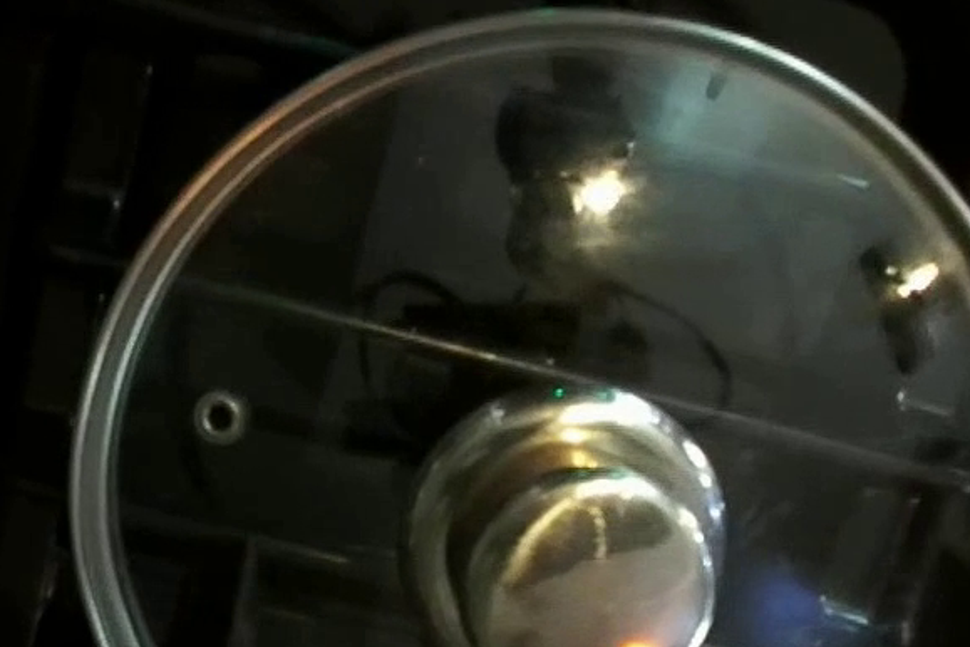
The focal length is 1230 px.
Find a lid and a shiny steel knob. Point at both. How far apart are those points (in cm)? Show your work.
Lid: at (565, 391), depth ≈ 23.6 cm
Shiny steel knob: at (565, 525), depth ≈ 20.3 cm
Gap in the image plane ≈ 2.5 cm
Depth gap = 23.6 − 20.3 = 3.3 cm
Straight-line distance = √(gap in the image plane² + depth gap²) = √(2.5² + 3.3²) = 4.1 cm
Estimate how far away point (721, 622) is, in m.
0.263
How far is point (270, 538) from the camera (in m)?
0.260
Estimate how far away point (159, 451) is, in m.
0.252
